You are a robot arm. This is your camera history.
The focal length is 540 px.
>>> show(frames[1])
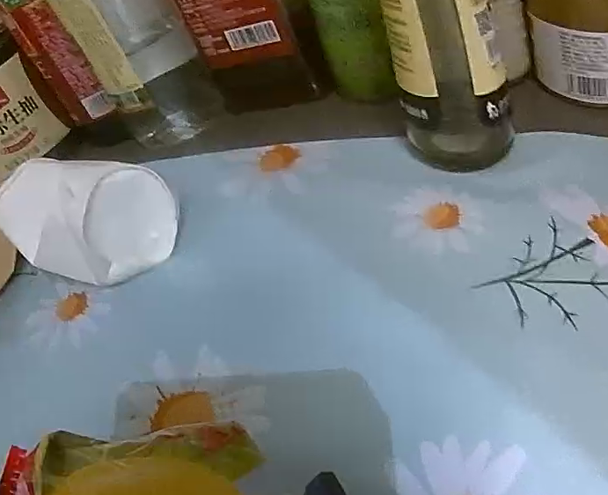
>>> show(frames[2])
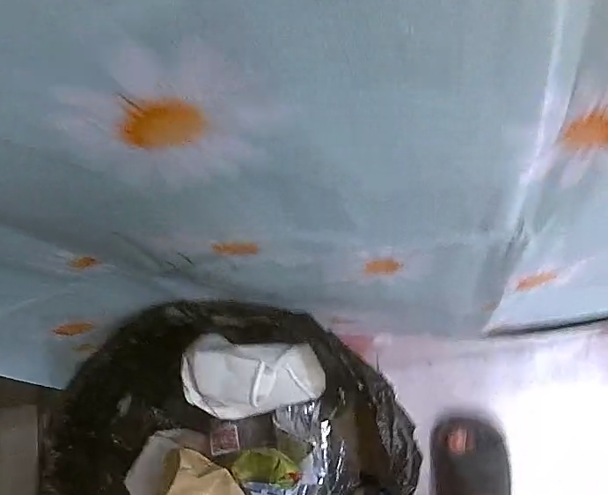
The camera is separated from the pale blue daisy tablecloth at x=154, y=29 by 10 cm.
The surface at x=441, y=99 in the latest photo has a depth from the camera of 14 cm.
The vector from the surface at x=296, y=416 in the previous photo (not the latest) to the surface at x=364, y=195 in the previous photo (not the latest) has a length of 11 cm.
